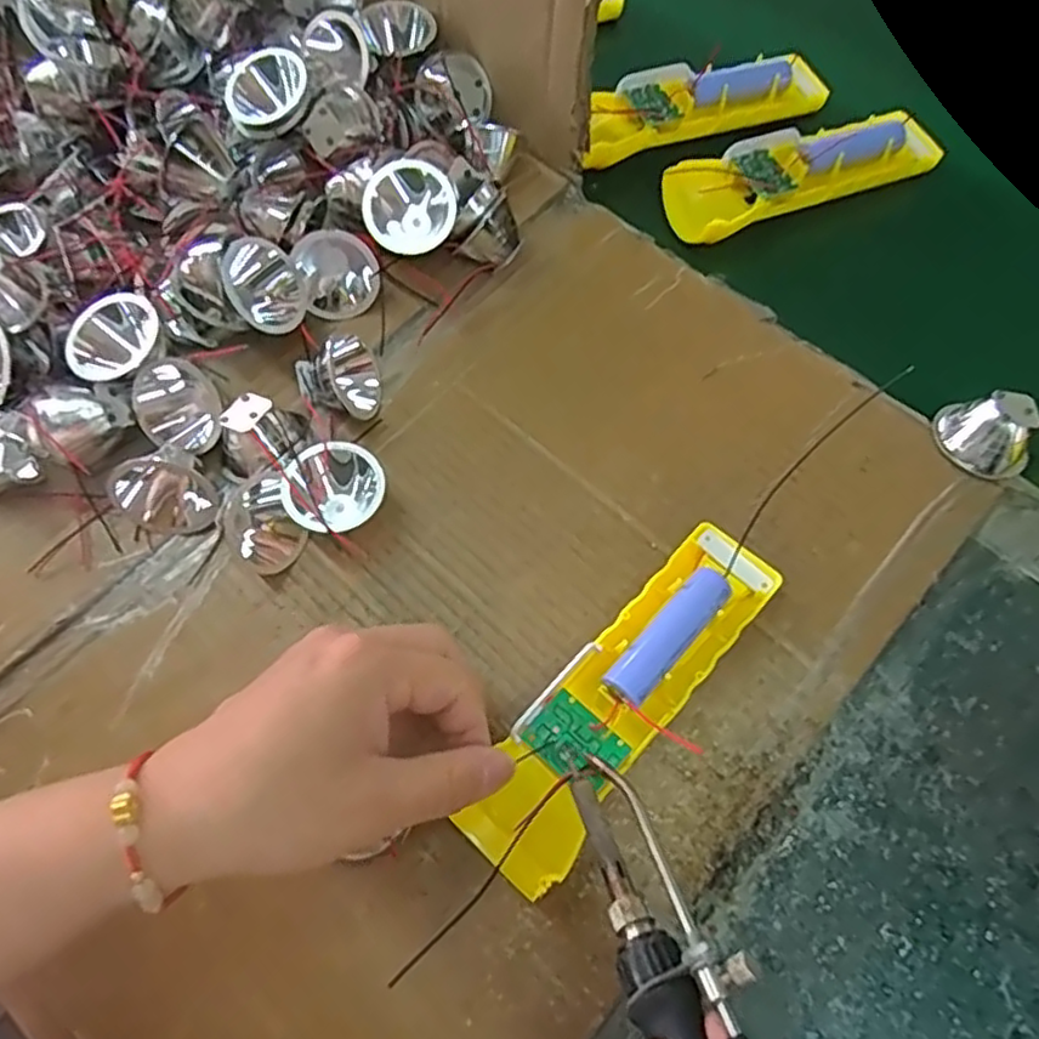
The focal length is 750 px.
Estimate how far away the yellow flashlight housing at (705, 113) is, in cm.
44.2
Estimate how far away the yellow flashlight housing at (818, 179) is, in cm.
41.8
